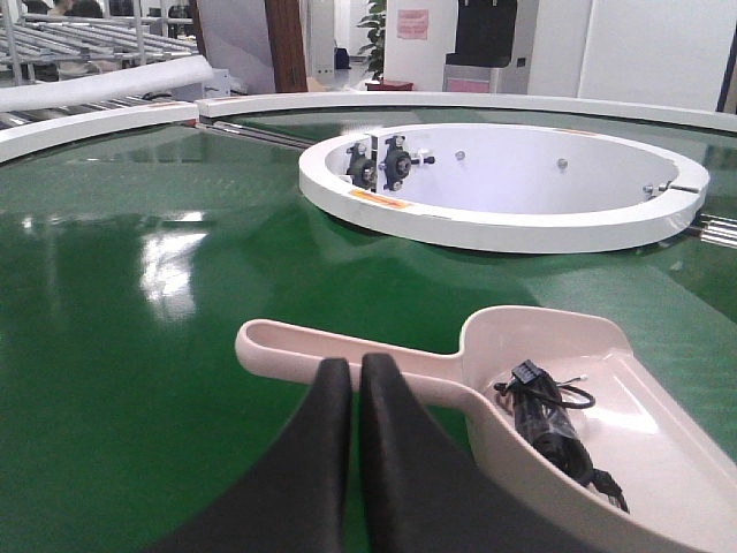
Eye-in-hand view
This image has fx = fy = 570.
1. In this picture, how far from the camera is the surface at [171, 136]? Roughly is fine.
117 cm.
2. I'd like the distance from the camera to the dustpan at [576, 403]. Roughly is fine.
38 cm.
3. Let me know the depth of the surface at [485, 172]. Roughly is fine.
115 cm.
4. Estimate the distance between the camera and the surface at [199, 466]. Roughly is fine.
33 cm.
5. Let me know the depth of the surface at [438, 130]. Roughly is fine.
112 cm.
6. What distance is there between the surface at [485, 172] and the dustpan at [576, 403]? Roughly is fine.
83 cm.
